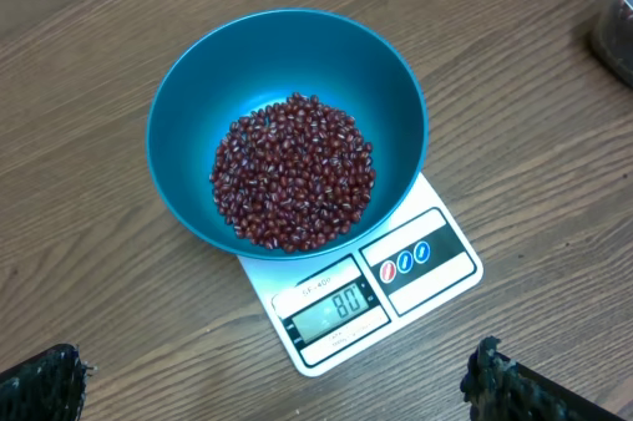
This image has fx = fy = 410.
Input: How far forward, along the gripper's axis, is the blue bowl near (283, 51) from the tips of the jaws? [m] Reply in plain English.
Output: 0.241 m more.
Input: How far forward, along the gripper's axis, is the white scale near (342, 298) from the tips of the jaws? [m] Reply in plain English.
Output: 0.165 m more.
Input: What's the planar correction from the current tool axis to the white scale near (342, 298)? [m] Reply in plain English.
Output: You'd move 0.044 m right and 0.101 m down.
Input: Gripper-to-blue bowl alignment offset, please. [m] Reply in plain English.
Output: You'd go 0.002 m right and 0.057 m up.
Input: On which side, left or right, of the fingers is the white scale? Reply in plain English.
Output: Right, as far as I can tell.
